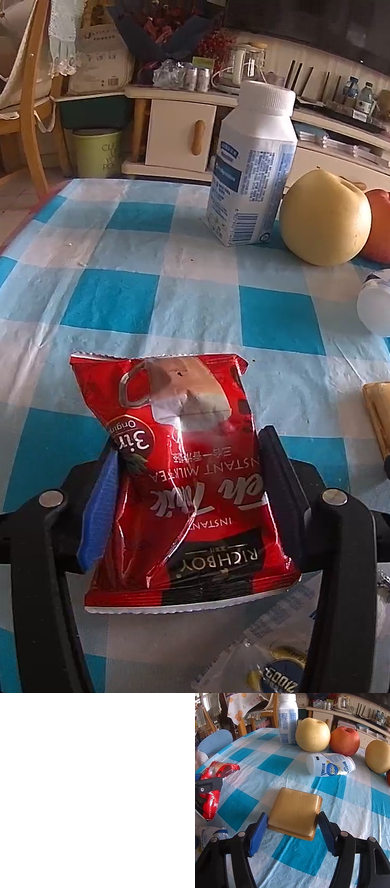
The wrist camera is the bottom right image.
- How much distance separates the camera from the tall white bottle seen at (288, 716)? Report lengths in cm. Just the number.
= 18.5
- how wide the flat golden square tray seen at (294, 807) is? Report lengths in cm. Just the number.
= 5.6
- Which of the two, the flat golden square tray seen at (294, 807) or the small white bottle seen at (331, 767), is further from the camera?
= small white bottle
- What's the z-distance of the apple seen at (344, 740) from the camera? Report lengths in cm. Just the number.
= 17.6
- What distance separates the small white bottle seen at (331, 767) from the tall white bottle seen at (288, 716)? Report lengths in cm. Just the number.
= 14.9
